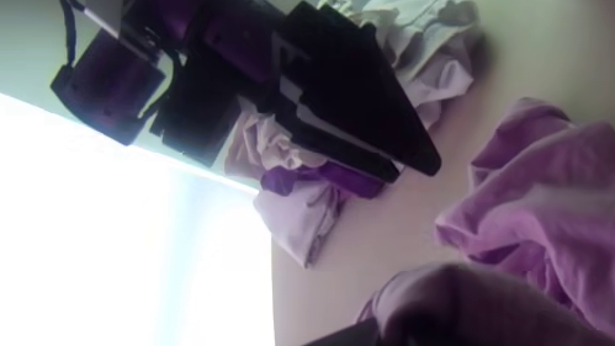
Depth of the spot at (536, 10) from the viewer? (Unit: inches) Around 12.8 inches.
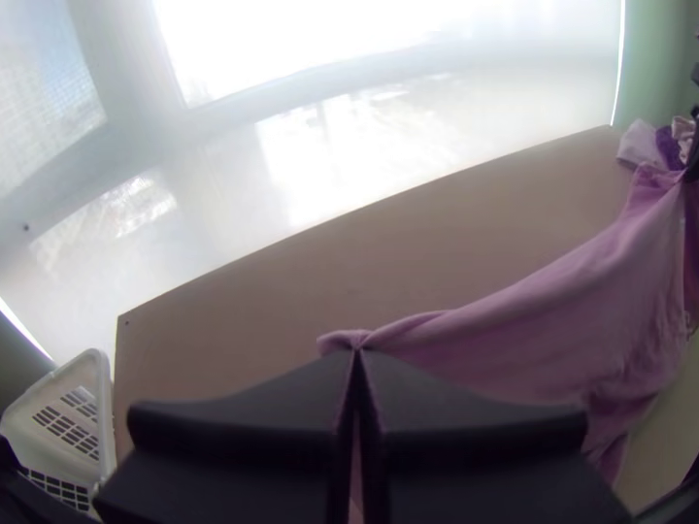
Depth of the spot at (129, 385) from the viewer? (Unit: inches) Around 13.9 inches.
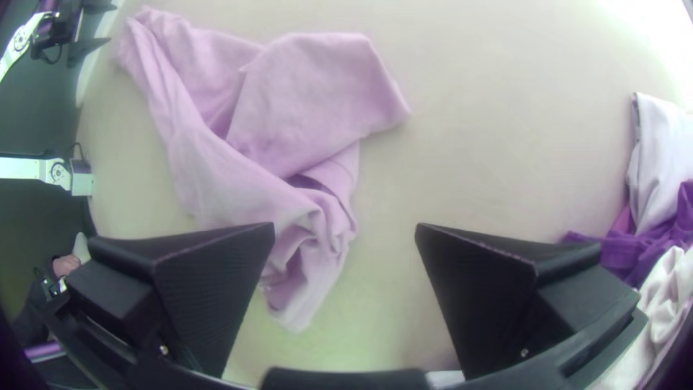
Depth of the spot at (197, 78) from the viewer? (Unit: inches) Around 8.4 inches.
